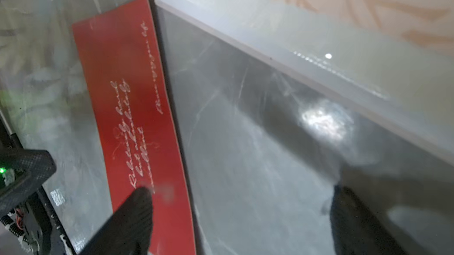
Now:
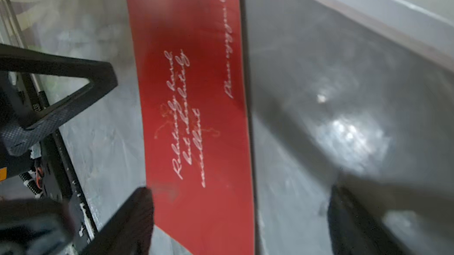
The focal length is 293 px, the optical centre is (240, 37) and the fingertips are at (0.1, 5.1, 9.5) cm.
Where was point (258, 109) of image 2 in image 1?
[182, 120]
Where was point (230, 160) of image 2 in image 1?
[169, 166]
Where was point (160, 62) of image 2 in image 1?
[108, 91]
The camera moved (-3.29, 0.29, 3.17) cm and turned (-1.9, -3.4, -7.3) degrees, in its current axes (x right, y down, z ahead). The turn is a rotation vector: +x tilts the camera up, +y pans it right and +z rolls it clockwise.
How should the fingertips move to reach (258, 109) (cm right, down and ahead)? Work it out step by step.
Same point in image 1: (182, 120)
Lens distortion: small
With the camera's turn undone = (182, 120) rotated by (1.9, 3.4, 7.3) degrees = (191, 102)
Parallax in x = 191 - 258 = -67 px
Pixels from centre = 191 - 240 = -49 px
Depth = (focal length × move right - pixels from centre × move ahead) / parallax = (293 × (-3.29) - (-49) × 3.17) / (-67) = (-963.97 - (-155.33)) / (-67) = -808.64 / (-67) = 12.1 cm
Right of the camera ≈ 0.7 cm
Down from the camera ≈ 2.8 cm
Offset = (right, down, depth) - fingertips = (0.7, 2.8, 12.1) - (0.1, 5.1, 9.5) = (0.6, -2.3, 2.6) cm
Is that point where the fingertips would close? no
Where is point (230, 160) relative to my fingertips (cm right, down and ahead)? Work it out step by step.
Same point in image 1: (169, 166)
Lens distortion: small
With the camera's turn undone = (169, 166) rotated by (1.9, 3.4, 7.3) degrees = (173, 144)
Parallax in x = 173 - 230 = -57 px
Pixels from centre = 173 - 240 = -67 px
Depth = (focal length × move right - pixels from centre × move ahead) / parallax = (293 × (-3.29) - (-67) × 3.17) / (-57) = (-963.97 - (-212.39)) / (-57) = -751.58 / (-57) = 13.2 cm
Right of the camera ≈ -0.4 cm
Down from the camera ≈ 5.2 cm
Offset = (right, down, depth) - fingertips = (-0.4, 5.2, 13.2) - (0.1, 5.1, 9.5) = (-0.5, 0.1, 3.7) cm
Is that point where the fingertips would close? no
